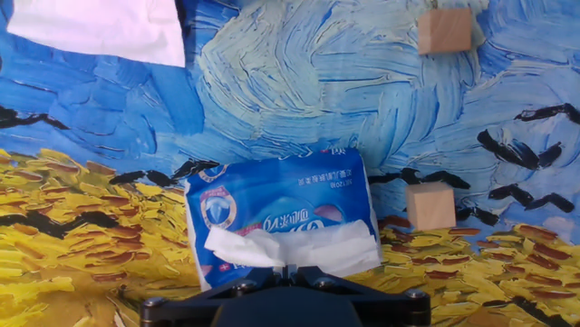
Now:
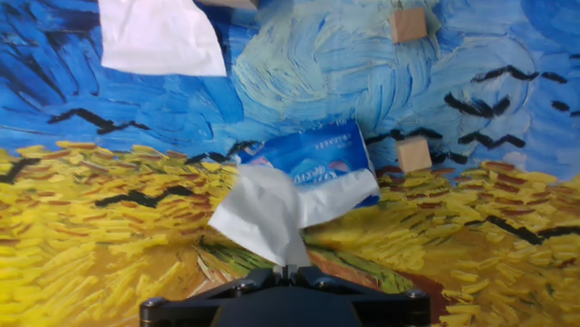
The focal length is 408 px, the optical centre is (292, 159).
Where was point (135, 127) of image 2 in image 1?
[47, 124]
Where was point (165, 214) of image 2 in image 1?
[75, 250]
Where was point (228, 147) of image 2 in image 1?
[177, 167]
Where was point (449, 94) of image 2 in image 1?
[485, 131]
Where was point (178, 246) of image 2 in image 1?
[89, 296]
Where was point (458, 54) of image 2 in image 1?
[502, 80]
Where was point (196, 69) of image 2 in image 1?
[143, 53]
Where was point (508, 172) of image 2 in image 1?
[548, 241]
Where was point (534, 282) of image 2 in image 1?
out of view
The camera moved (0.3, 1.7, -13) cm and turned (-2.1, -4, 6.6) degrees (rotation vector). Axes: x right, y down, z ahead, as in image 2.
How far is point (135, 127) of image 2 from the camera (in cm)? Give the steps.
In image 1: (47, 124)
Lens distortion: small
With the camera's turn undone = (47, 124) rotated by (2.1, 4, -6.6) degrees = (81, 136)
Disparity in x = 81 - 135 = -54 px
Pixels from centre = 81 - 292 = -211 px
Depth = (focal length × move right - pixels from centre × move ahead) / disparity = (408 × 0.3 - (-211) × (-13)) / (-54) = (122.4 - 2743) / (-54) = -2620.6 / (-54) = 48.5 cm
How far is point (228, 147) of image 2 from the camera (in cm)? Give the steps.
In image 1: (177, 167)
Lens distortion: small
With the camera's turn undone = (177, 167) rotated by (2.1, 4, -6.6) degrees = (208, 163)
Disparity in x = 208 - 228 = -20 px
Pixels from centre = 208 - 292 = -84 px
Depth = (focal length × move right - pixels from centre × move ahead) / disparity = (408 × 0.3 - (-84) × (-13)) / (-20) = (122.4 - 1092) / (-20) = -969.6 / (-20) = 48.5 cm
